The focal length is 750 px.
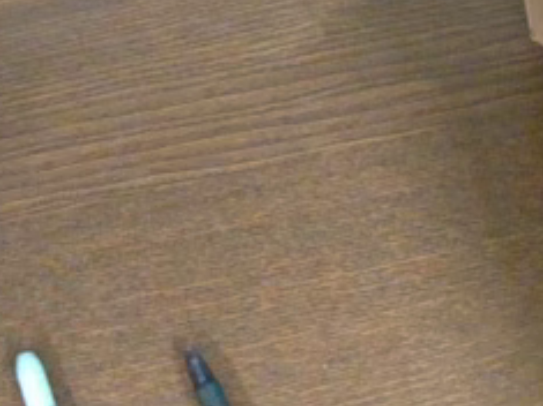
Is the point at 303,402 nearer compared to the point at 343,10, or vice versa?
the point at 303,402

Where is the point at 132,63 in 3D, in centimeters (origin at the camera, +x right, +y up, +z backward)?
(-6.1, 6.2, -34.2)

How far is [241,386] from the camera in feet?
0.98

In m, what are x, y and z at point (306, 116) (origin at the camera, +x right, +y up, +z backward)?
(0.015, 0.037, -0.326)

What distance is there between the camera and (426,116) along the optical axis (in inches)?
12.62

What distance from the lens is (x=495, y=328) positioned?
0.29 meters

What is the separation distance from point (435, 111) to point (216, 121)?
0.309ft

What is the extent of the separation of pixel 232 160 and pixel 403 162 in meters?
0.07

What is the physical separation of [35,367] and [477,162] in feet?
0.65

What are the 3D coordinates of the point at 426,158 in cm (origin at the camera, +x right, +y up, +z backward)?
(6.5, 1.9, -31.6)

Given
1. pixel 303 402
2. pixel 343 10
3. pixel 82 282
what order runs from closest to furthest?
1. pixel 303 402
2. pixel 82 282
3. pixel 343 10

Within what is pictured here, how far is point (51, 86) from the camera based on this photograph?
1.125 feet

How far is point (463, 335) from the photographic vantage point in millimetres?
294

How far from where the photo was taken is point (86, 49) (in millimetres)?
346

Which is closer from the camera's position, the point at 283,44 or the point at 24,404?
the point at 24,404

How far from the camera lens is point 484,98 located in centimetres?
32.0

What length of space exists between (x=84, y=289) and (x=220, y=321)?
60 mm

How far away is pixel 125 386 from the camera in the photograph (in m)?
0.30

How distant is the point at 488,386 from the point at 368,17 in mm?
166

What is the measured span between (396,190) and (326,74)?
0.06 meters

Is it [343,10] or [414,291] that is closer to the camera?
[414,291]

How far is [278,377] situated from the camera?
11.71 inches

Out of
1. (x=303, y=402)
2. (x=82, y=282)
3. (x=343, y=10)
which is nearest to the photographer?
(x=303, y=402)
